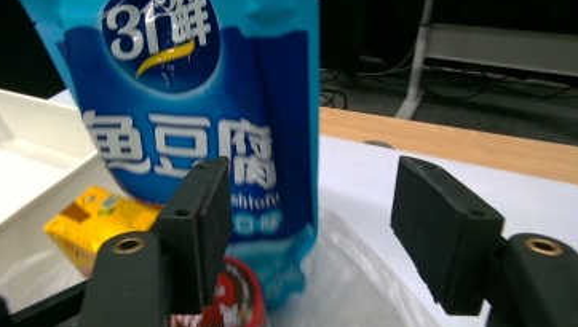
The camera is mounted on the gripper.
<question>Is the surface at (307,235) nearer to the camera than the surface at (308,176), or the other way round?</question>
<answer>The surface at (308,176)</answer>
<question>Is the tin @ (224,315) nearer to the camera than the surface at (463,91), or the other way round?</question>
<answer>The tin @ (224,315)</answer>
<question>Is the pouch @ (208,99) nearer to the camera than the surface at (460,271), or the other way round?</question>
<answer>The surface at (460,271)</answer>
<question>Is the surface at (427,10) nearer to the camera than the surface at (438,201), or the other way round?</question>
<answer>The surface at (438,201)</answer>
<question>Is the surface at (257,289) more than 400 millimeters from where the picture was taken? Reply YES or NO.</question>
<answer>NO</answer>
